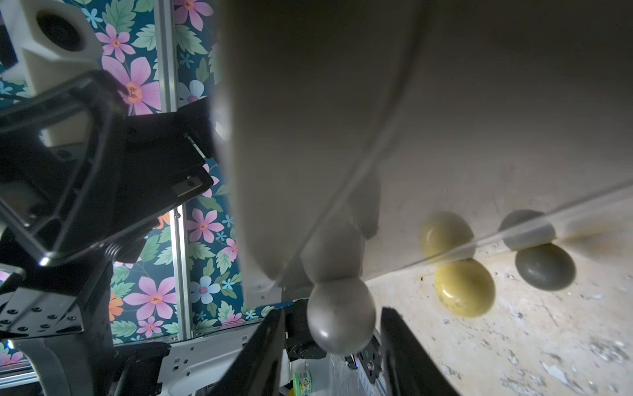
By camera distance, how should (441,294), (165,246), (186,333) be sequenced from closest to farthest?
(441,294), (165,246), (186,333)

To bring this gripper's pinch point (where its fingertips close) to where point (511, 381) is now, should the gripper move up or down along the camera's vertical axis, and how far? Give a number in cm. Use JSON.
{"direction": "down", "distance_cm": 10.4}

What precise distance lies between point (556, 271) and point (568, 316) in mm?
58

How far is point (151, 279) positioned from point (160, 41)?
563 mm

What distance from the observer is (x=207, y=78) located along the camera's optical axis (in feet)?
1.80

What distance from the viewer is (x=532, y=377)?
0.18 metres

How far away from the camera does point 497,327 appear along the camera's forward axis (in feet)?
0.67

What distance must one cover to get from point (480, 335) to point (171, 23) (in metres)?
0.72

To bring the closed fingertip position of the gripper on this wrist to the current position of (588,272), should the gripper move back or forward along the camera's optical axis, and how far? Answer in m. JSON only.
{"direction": "forward", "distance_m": 0.054}

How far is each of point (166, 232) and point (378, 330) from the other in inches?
22.89

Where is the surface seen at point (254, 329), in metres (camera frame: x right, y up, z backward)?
(-0.130, -0.229, -0.400)

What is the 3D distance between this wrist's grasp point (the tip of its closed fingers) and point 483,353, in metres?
0.22

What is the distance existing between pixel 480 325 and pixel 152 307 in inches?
31.43

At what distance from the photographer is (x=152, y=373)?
32.8 centimetres

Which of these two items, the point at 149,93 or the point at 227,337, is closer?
the point at 227,337

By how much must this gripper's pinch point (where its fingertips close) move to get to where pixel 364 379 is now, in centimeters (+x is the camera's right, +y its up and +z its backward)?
(7.2, -28.3, -33.1)

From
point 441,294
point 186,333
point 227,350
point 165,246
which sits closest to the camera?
point 441,294

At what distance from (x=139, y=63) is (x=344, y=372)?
2.637 feet

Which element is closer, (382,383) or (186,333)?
(382,383)

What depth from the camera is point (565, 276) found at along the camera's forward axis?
134 mm

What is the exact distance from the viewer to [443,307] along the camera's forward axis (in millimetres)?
261

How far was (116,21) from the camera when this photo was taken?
462 millimetres

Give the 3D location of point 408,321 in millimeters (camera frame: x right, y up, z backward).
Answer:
(118, -171, -318)

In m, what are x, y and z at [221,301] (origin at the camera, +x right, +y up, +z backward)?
(-0.340, -0.326, -0.714)

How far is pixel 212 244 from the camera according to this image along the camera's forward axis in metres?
0.66

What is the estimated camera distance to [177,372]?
1.094 ft
